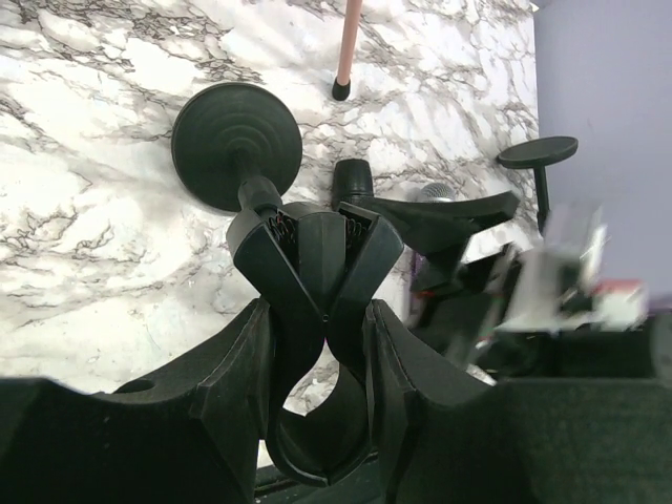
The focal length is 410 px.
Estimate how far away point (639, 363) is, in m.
0.226
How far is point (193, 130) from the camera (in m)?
0.323
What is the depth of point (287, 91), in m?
0.429
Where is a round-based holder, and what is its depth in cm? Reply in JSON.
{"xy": [236, 133], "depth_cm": 33.7}
